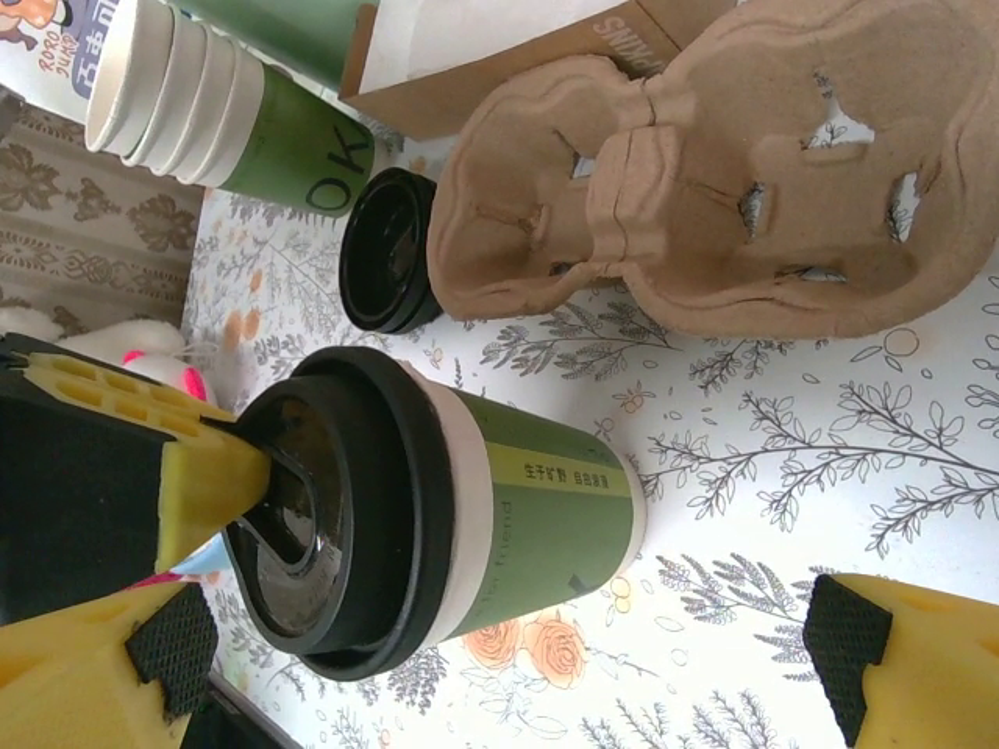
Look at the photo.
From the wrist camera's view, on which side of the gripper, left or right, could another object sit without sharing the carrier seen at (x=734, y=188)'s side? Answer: left
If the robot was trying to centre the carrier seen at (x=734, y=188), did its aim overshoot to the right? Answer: no
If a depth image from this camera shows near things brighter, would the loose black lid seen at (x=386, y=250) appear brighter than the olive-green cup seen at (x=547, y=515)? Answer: no
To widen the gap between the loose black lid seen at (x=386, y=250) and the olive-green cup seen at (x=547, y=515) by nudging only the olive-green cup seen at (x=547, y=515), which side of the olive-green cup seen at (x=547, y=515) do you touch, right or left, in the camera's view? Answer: left
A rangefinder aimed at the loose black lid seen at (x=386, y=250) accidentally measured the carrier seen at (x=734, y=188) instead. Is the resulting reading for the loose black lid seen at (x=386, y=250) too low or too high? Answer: too low
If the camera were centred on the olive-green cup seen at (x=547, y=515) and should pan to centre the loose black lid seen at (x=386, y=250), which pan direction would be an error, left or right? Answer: right
